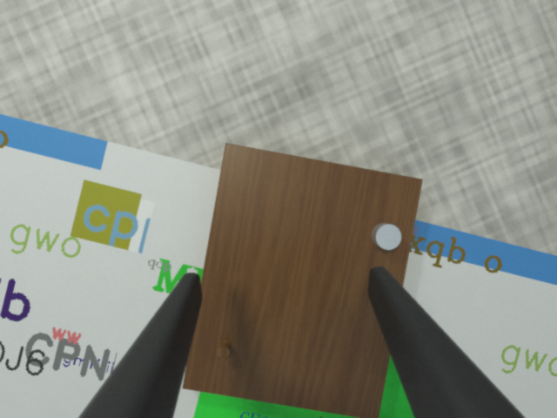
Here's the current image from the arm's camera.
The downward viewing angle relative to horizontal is 88°.
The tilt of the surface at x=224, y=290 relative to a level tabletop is 0°.
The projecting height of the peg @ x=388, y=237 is 1 centimeter.
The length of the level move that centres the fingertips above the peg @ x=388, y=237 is 7 centimeters.
